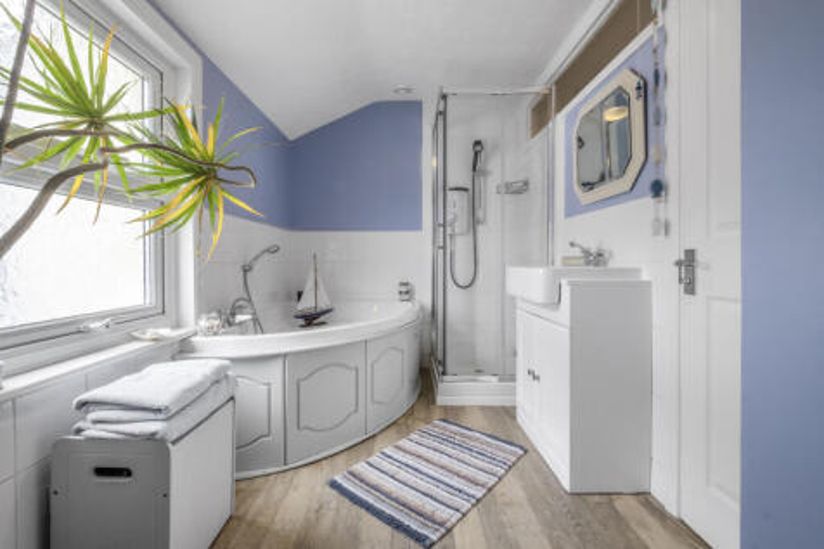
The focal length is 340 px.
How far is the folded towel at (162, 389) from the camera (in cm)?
109.9
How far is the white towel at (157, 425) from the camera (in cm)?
110.3
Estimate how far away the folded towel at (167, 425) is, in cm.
110.3
